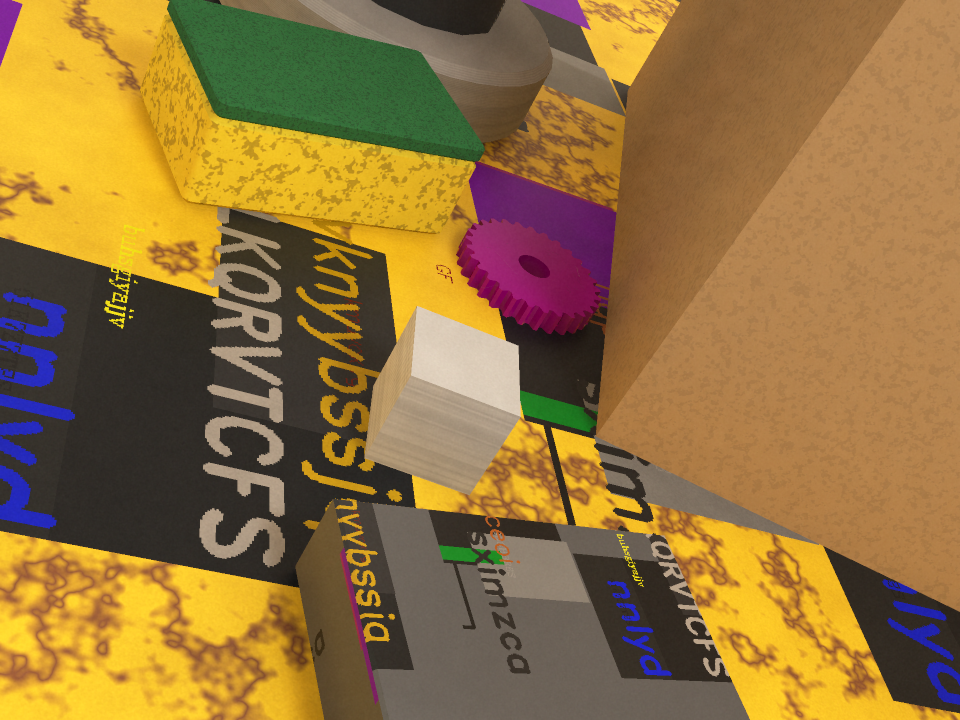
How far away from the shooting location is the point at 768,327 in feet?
1.133

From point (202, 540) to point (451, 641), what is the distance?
0.212 feet

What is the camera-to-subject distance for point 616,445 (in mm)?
376

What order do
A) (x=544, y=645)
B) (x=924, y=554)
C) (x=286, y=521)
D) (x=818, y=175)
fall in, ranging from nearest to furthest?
(x=544, y=645)
(x=286, y=521)
(x=818, y=175)
(x=924, y=554)

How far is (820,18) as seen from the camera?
35.2 cm

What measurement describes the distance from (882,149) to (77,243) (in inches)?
8.59

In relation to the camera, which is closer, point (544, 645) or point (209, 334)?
point (544, 645)

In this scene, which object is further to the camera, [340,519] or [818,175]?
[818,175]

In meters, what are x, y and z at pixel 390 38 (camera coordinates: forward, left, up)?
(0.444, 0.033, 0.119)

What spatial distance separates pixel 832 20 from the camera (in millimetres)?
340

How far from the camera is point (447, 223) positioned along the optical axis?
1.421 ft

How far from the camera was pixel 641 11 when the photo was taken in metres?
0.739

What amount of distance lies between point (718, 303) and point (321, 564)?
0.143m

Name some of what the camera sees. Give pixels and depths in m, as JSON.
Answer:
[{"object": "gear", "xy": [528, 276], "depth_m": 0.414}, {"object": "sponge", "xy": [304, 121], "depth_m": 0.363}]

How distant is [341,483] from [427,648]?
7.3 centimetres

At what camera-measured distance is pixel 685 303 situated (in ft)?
1.145

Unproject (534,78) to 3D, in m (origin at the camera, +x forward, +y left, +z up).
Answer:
(0.486, -0.022, 0.114)

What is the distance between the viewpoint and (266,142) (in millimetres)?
363
